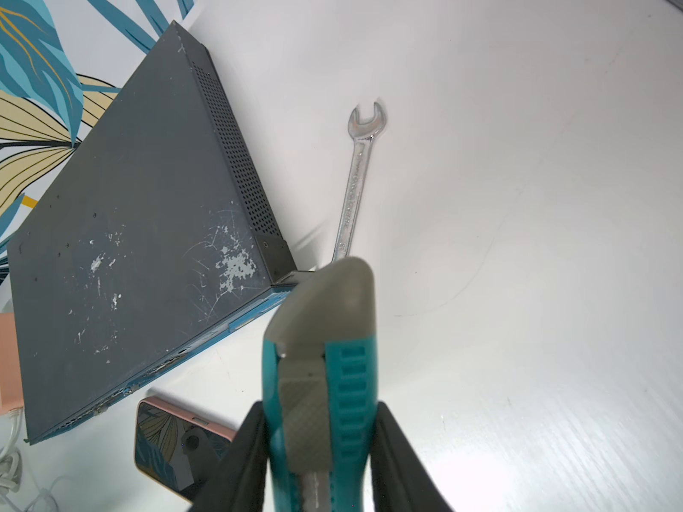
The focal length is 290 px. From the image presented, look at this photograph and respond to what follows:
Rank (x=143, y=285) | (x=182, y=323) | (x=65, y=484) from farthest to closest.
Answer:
(x=65, y=484)
(x=143, y=285)
(x=182, y=323)

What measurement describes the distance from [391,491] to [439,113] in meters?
0.217

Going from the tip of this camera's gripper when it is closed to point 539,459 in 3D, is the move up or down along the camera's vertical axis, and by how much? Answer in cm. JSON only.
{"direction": "down", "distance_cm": 6.4}

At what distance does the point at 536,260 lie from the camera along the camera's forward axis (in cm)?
18.9

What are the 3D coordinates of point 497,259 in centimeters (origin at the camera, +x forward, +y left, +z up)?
(19.7, -10.0, -0.2)

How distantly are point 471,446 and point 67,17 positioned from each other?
1.840ft

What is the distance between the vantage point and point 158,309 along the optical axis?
0.262 m

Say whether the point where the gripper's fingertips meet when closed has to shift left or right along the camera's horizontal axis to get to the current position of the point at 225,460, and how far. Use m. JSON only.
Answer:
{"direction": "left", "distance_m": 0.021}

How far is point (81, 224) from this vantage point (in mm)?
328

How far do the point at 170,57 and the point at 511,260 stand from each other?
1.140 feet

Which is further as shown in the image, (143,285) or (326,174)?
(143,285)

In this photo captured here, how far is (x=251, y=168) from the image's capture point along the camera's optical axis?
270 mm

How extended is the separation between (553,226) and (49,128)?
1.976 ft

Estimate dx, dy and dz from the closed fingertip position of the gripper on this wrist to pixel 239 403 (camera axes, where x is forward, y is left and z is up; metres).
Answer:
(0.175, 0.091, -0.083)

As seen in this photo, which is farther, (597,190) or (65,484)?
(65,484)

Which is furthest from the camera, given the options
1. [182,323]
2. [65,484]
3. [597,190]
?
[65,484]

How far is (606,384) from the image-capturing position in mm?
174

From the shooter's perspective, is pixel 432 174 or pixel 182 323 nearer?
pixel 432 174

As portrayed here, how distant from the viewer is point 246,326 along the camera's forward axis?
0.897 feet

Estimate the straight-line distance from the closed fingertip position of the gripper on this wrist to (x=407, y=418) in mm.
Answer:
142

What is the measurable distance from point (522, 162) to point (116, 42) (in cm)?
48.0

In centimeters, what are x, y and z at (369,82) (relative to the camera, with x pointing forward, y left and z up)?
(23.9, -2.2, 13.4)

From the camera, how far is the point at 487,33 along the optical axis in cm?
20.7

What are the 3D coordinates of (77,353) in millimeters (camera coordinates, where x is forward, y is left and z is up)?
(316, 314, -108)

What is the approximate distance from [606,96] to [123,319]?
42.5cm

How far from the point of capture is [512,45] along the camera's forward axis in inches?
7.89

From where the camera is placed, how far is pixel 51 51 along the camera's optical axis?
31.8 cm
